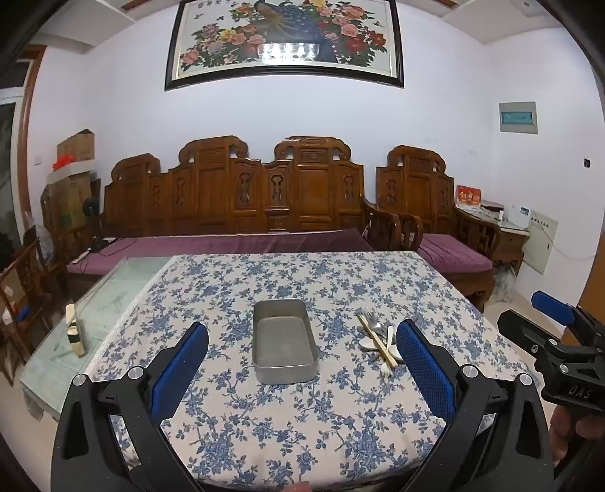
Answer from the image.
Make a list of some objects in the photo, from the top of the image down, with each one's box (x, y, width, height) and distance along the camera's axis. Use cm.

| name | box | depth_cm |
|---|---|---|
| carved wooden sofa | [68, 136, 333, 161] | 149.5 |
| carved wooden sofa | [376, 146, 124, 166] | 154.3 |
| blue floral tablecloth | [87, 252, 442, 238] | 30.6 |
| rectangular metal tray | [252, 299, 67, 86] | 46.9 |
| metal fork | [361, 309, 27, 30] | 55.1 |

